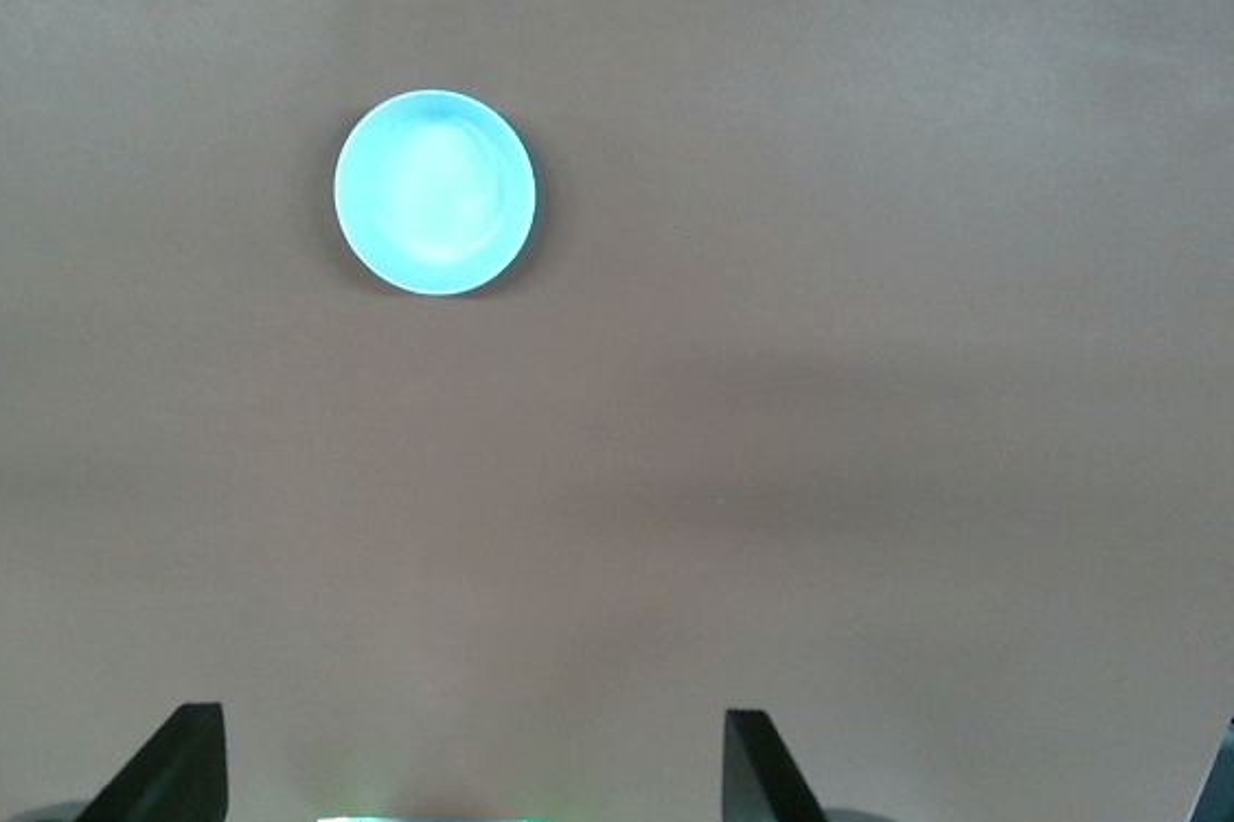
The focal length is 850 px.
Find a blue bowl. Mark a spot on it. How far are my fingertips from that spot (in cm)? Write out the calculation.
Where the fingertips would meet: at (482, 728), depth: about 16.4 cm
Blue bowl: at (432, 180), depth: about 54.5 cm
Forward = object depth - fingertip depth = 54.5 - 16.4 = 38.1 cm
Right of the fingertips: about -5.7 cm
Down from the fingertips: about -21.3 cm
Distance = sqrt(forward^2 + right^2 + down^2) = sqrt(38.1^2 + (-5.7)^2 + (-21.3)^2) = 44.0 cm
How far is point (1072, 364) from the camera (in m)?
0.611
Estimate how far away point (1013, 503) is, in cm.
64.3
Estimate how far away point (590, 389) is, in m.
0.596
